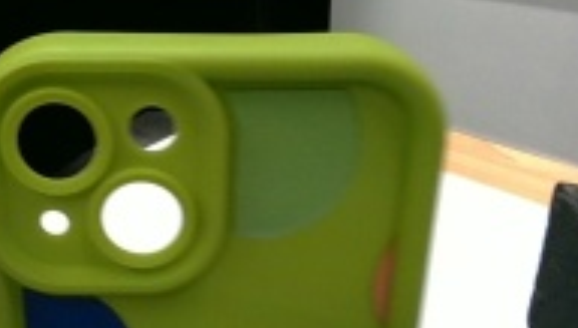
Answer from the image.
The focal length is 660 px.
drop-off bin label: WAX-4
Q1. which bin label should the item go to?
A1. WAX-4

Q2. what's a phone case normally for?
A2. It protects a phone from drops and scratches.

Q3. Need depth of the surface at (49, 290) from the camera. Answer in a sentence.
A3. From the lens, the surface at (49, 290) is about 10.2 cm away.

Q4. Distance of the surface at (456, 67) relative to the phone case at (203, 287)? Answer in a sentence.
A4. The straight-line distance between the phone case at (203, 287) and the surface at (456, 67) is 162.2 cm.

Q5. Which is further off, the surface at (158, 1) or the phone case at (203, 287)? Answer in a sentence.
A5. Between the surface at (158, 1) and the phone case at (203, 287), the one lying at greater depth is the surface at (158, 1).

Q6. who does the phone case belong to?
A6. I can't tell who owns it from a photo.

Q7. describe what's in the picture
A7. A green phone case with round camera cutouts is seen up close, with a white surface, a grey area and a dark object behind it.

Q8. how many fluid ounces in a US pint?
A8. 16 fluid ounces

